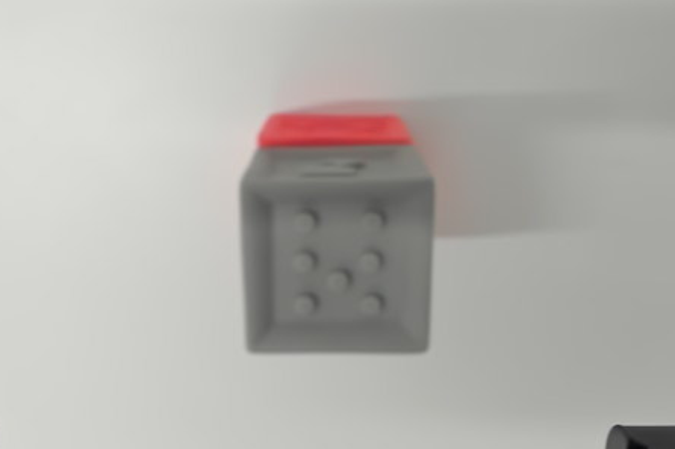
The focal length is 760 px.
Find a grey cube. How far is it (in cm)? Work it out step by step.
Location: (336, 218)
Edges: (242, 248), (430, 248)
Size in the image = 430 − 242 = 188 px
Real size ≈ 5.4 cm
Depth = focal length × real size ÷ size in the image = 760 × 5.4 ÷ 188 = 21.8 cm
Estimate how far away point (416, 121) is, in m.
0.313
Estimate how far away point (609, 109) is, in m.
0.310
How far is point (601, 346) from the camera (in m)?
0.338
